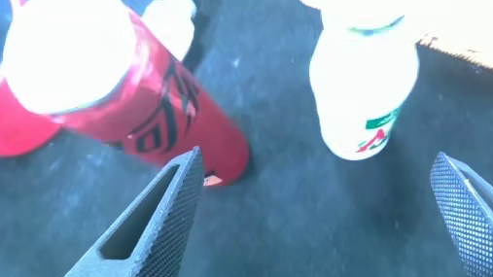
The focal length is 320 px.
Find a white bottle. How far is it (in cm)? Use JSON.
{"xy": [364, 71], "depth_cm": 13.1}
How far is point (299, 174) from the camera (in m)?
0.245
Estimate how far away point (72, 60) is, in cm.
11.4
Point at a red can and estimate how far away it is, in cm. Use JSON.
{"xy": [158, 117], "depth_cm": 13.7}
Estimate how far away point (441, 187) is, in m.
0.124
